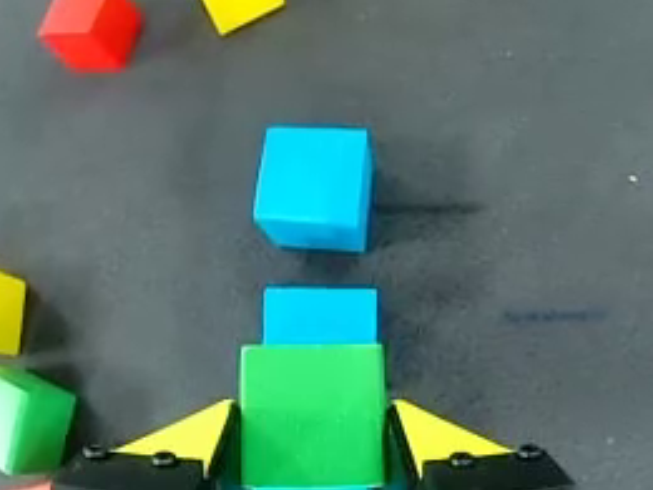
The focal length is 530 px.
1. Depth to the spot at pixel (x=131, y=315), please. Answer in centimetres.
Roughly 17.8 cm.
2. The green cube at (x=312, y=413) or the spot at pixel (x=174, y=136): which one is nearer the camera?
The green cube at (x=312, y=413).
3. Tell me the distance from the viewpoint to the spot at pixel (x=568, y=441). Answer in centimetres.
Roughly 14.7 cm.
4. If I'm looking through this camera, how far away is the spot at pixel (x=124, y=41)? Answer in centimetres.
Roughly 20.6 cm.
5. distance from the green cube at (x=312, y=413) to the spot at pixel (x=475, y=66)? Answer in centimetres.
Roughly 14.2 cm.
